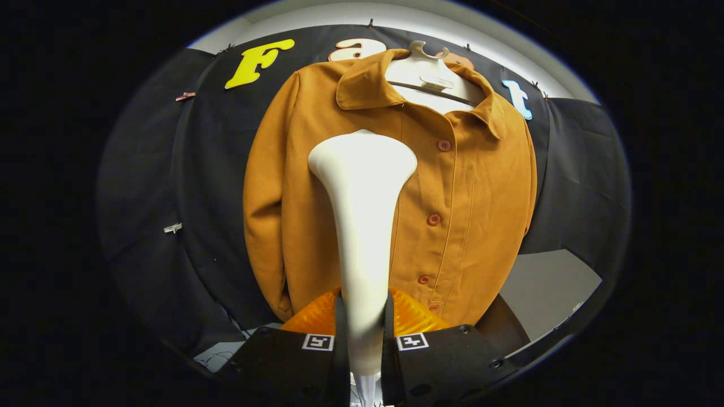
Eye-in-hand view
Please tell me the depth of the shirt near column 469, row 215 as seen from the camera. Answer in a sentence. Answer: In camera coordinates, the shirt near column 469, row 215 has a depth of 8.2 inches.
